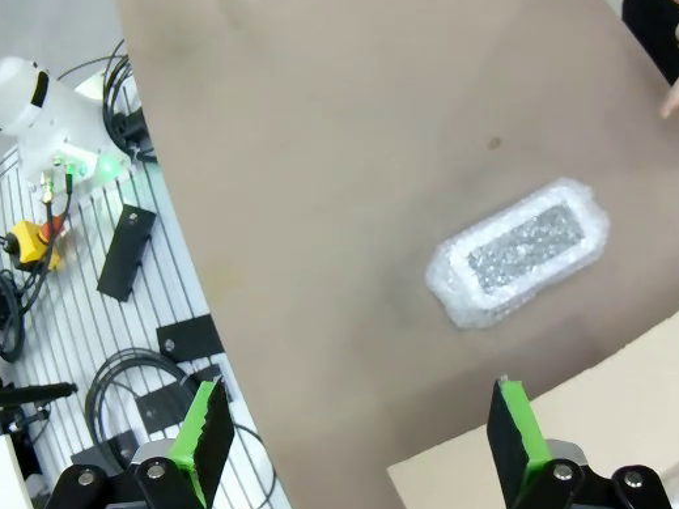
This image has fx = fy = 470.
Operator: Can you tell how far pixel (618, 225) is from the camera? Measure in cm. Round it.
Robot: 43 centimetres
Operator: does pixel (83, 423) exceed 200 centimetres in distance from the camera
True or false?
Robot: false
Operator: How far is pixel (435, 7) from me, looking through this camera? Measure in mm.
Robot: 514 millimetres
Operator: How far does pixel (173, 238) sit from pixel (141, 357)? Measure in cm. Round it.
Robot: 19 centimetres
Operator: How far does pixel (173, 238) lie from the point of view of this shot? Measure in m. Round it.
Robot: 0.70 metres
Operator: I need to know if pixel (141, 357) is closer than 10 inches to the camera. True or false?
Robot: false
